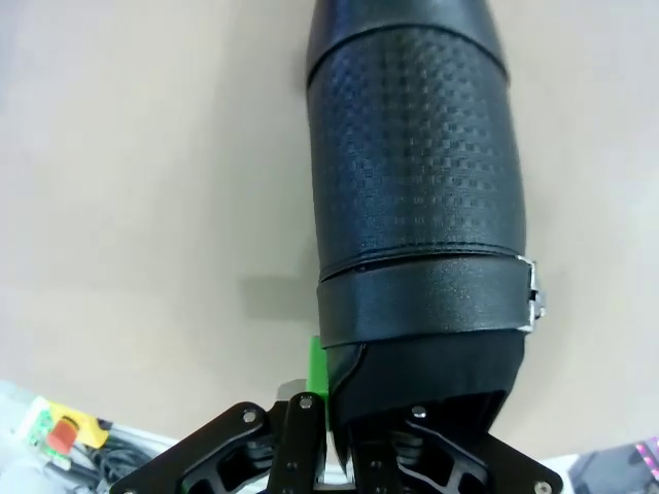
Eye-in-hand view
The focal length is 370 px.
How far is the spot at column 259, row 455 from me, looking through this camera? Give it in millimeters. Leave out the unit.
98
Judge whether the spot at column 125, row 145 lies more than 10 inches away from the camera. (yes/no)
no
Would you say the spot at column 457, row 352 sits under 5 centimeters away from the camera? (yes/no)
no
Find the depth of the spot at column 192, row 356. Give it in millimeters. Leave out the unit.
218
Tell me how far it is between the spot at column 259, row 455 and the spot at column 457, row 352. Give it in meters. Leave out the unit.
0.064
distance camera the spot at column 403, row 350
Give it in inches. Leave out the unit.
3.7
